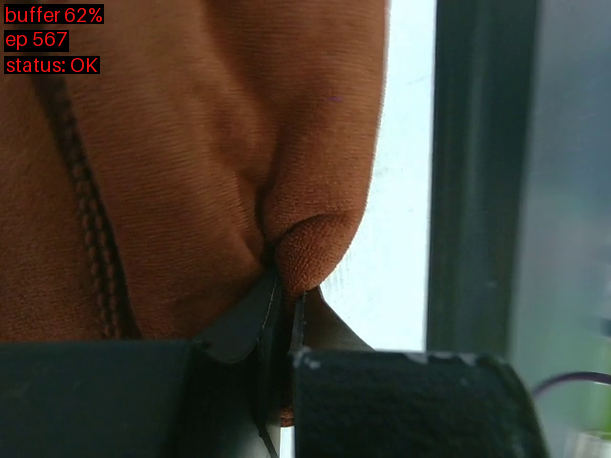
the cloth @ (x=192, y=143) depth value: 108 millimeters
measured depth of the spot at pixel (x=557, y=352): 462 millimeters
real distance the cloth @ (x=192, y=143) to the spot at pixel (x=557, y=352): 526 millimeters
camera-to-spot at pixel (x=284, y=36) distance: 112 millimeters
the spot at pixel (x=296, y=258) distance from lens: 126 millimeters
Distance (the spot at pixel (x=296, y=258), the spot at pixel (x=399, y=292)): 114 millimeters
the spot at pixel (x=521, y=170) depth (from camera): 305 millimeters
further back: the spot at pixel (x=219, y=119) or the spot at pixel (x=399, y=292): The spot at pixel (x=399, y=292)
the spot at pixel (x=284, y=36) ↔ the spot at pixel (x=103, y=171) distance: 65 millimeters
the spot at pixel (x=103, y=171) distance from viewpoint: 101 millimeters
